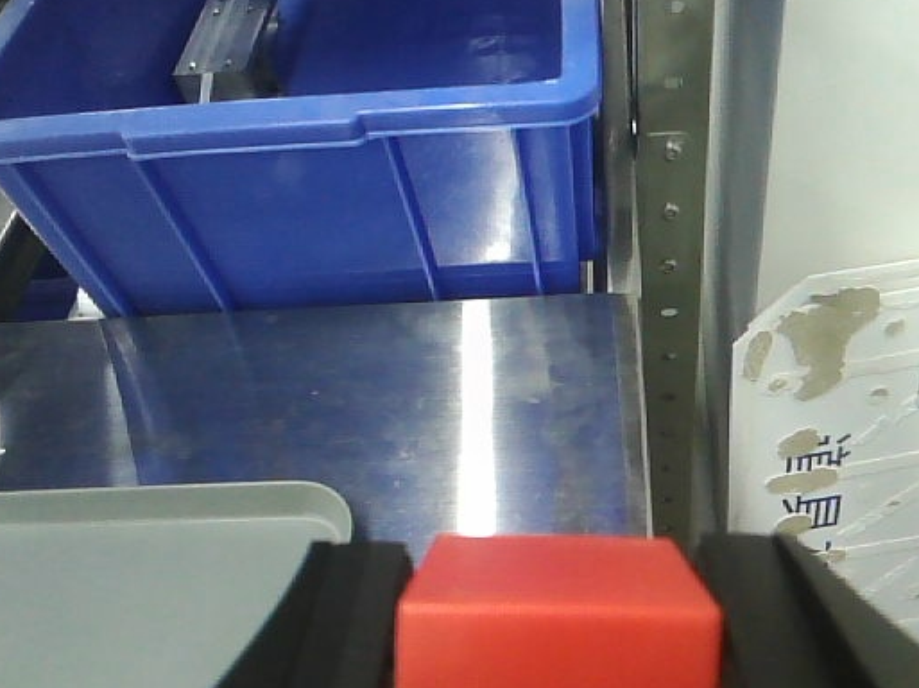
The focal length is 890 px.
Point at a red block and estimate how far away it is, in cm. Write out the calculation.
Pixel: (556, 656)
Endpoints: (396, 677), (717, 677)
Apparent span = 717 - 396 = 321 px
Physical span: about 3.3 cm
Distance from the camera = focal length * physical span / apparent span = 890 * 3.3 / 321 = 9.1 cm
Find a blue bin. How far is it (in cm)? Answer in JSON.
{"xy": [416, 165], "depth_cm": 48.2}
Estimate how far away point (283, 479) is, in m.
0.457
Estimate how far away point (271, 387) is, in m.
0.510
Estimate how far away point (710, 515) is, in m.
1.047
